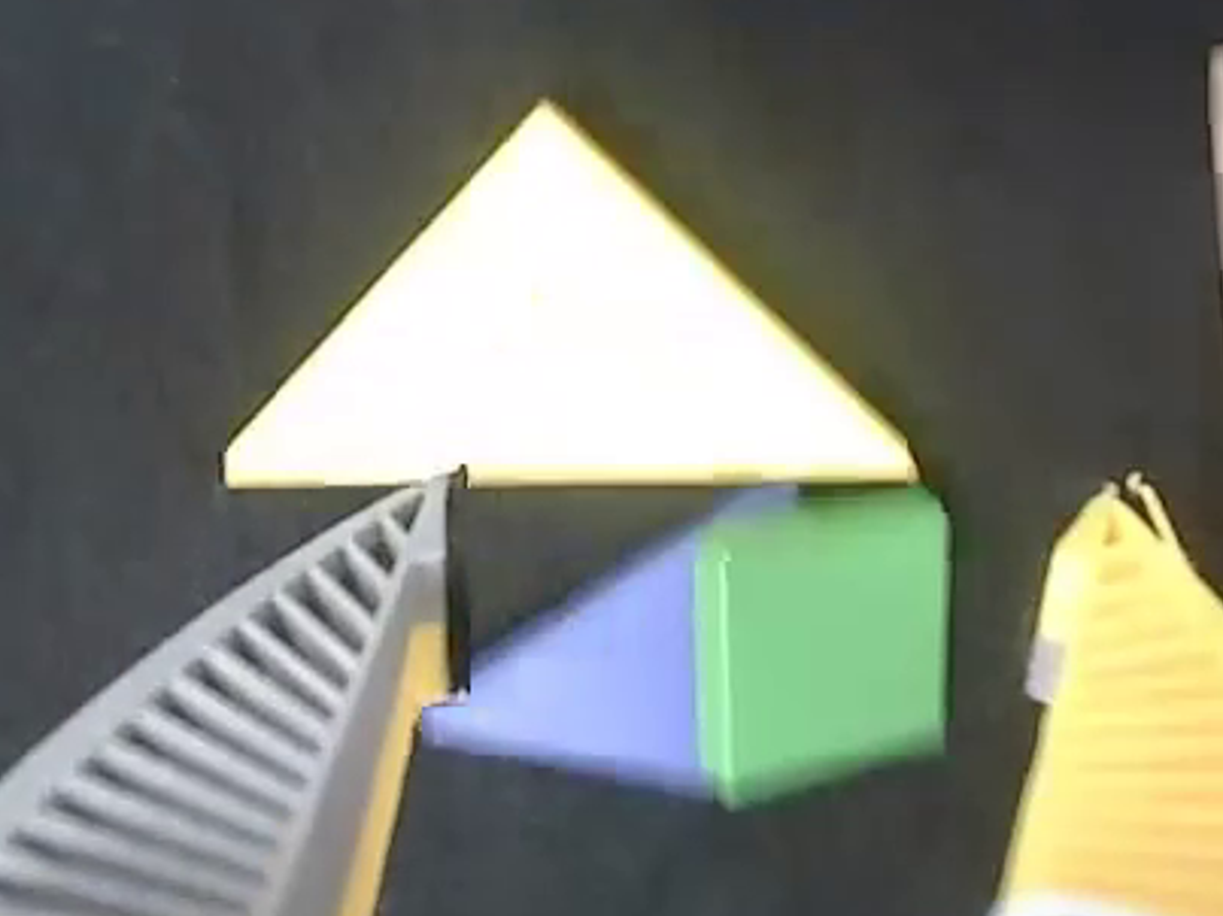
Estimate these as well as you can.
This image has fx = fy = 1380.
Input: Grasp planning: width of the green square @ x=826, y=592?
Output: Roughly 3.3 cm.
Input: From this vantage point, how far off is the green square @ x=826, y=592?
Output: About 17.9 cm from the camera.
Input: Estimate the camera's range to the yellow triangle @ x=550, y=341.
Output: I'd say 18.2 cm.
